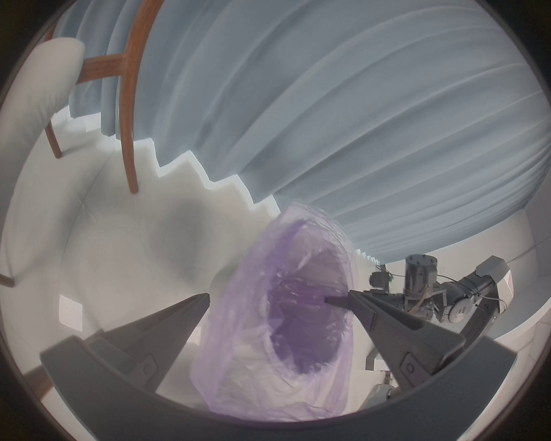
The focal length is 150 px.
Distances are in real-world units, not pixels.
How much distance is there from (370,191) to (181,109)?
73.9 centimetres

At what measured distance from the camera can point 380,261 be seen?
191.8 cm

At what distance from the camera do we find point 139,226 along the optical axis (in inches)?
13.26

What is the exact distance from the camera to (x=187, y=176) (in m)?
0.489

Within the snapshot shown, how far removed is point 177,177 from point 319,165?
1.723ft

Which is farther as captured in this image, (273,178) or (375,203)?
(375,203)

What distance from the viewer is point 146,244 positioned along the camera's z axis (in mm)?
339

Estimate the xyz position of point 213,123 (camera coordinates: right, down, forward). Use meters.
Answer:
(-0.191, -0.301, 0.392)

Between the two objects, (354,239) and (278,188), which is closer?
(278,188)

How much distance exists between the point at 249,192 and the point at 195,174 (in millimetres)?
233

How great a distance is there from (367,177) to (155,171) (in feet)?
2.696

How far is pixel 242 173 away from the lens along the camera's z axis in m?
0.612

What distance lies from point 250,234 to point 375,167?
533 mm

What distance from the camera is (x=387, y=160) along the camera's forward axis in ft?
1.297

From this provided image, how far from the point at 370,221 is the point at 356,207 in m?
0.310

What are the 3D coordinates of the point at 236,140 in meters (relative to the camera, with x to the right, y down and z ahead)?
(-0.111, -0.229, 0.386)

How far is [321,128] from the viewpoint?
36.9 cm

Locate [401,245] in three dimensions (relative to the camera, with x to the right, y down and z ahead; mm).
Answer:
(1312, 257, 1252)

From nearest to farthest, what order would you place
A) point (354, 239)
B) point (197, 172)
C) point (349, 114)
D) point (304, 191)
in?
point (349, 114)
point (197, 172)
point (304, 191)
point (354, 239)

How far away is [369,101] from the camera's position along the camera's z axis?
26.9cm

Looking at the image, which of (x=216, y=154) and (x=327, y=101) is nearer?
(x=327, y=101)

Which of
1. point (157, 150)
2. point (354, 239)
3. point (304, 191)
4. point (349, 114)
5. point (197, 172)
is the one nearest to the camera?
point (349, 114)

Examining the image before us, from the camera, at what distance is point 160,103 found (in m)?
0.282
